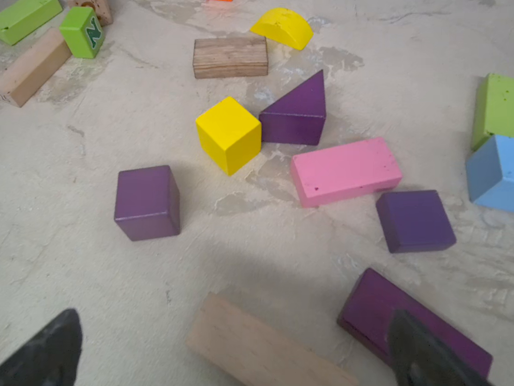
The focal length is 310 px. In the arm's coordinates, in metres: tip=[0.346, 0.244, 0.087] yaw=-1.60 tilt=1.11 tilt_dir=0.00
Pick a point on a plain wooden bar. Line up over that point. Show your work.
Plain wooden bar: at (273, 362)
Going straight down, the gripper lands at: (243, 358)
Offset right in the picture ≈ 0.013 m
Offset up in the picture ≈ -0.001 m
Picture right, in the arm's axes = (cos(yaw), sin(yaw)) = (cos(-1.60), sin(-1.60)) = (-0.029, -1.000)
Picture up, in the arm's axes = (-sin(yaw), cos(yaw)) = (1.000, -0.029)
Move = offset right × picture right + offset up × picture up = 0.013 × (-0.029, -1.000) + (-0.001) × (1.000, -0.029) = (-0.001, -0.013) m
New position = tip + move = (0.346, 0.244) + (-0.001, -0.013) = (0.345, 0.231) m
Distance to move = √((-0.001)² + (-0.013)²) = 0.013 m
Lined up already (within 0.02 m)? 0.013 < 0.02, so yes
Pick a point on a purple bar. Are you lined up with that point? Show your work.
Purple bar: at (373, 302)
Going straight down, the gripper lands at: (243, 358)
Offset right in the picture ≈ 0.063 m
Offset up in the picture ≈ 0.023 m
Picture right, in the arm's axes = (cos(yaw), sin(yaw)) = (cos(-1.60), sin(-1.60)) = (-0.029, -1.000)
Picture up, in the arm's axes = (-sin(yaw), cos(yaw)) = (1.000, -0.029)
Move = offset right × picture right + offset up × picture up = 0.063 × (-0.029, -1.000) + 0.023 × (1.000, -0.029) = (0.021, -0.064) m
New position = tip + move = (0.346, 0.244) + (0.021, -0.064) = (0.367, 0.180) m
Distance to move = √(0.021² + (-0.064)²) = 0.067 m
Lined up (within 0.02 m)? 0.067 ≥ 0.02, so no
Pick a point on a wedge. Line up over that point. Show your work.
Wedge: at (299, 112)
Going straight down, the gripper lands at: (243, 358)
Offset right in the picture ≈ 0.035 m
Offset up in the picture ≈ 0.122 m
Picture right, in the arm's axes = (cos(yaw), sin(yaw)) = (cos(-1.60), sin(-1.60)) = (-0.029, -1.000)
Picture up, in the arm's axes = (-sin(yaw), cos(yaw)) = (1.000, -0.029)
Move = offset right × picture right + offset up × picture up = 0.035 × (-0.029, -1.000) + 0.122 × (1.000, -0.029) = (0.121, -0.039) m
New position = tip + move = (0.346, 0.244) + (0.121, -0.039) = (0.467, 0.205) m
Distance to move = √(0.121² + (-0.039)²) = 0.127 m
Lined up already (within 0.02 m)? 0.127 ≥ 0.02, so no
